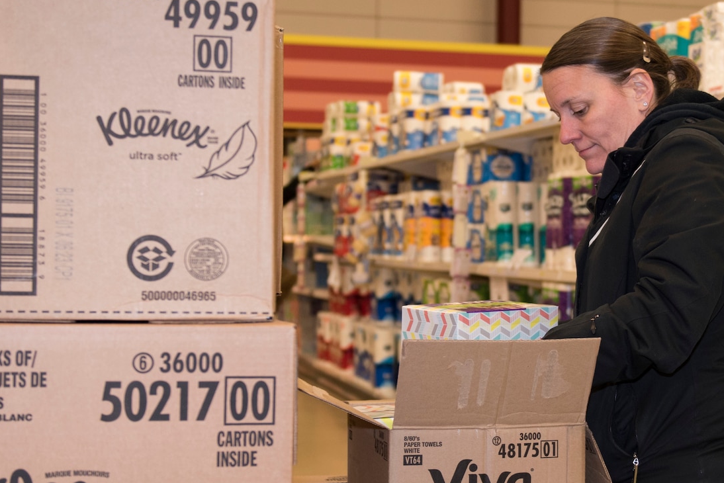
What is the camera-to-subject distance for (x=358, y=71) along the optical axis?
870cm

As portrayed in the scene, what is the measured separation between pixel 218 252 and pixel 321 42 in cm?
764

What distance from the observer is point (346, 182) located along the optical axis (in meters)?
6.90

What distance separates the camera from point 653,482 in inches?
57.6

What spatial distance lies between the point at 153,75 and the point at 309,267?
7.15m

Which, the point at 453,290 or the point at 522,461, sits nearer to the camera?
the point at 522,461

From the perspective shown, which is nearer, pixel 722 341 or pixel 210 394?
pixel 210 394

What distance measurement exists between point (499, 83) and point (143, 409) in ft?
26.1

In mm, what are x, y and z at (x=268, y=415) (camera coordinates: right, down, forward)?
(-107, 199, 1137)

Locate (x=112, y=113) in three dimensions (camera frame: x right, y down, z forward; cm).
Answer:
(-28, -14, 113)

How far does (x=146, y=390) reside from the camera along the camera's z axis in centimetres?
111

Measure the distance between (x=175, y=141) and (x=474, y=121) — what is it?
4.18 m

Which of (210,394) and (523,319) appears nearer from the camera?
(210,394)

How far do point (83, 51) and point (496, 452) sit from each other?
0.75 m

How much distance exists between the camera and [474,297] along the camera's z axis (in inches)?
191

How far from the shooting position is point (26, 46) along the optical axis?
3.66 ft

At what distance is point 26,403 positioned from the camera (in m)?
1.09

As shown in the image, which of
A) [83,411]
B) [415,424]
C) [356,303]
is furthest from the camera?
[356,303]

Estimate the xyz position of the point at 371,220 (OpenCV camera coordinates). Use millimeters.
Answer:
(58, -126, 6134)

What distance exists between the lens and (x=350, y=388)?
6.55 m

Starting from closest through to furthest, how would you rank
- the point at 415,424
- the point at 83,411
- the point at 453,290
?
the point at 83,411 < the point at 415,424 < the point at 453,290

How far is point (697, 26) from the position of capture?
3488mm

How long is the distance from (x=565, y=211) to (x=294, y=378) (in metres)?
2.81
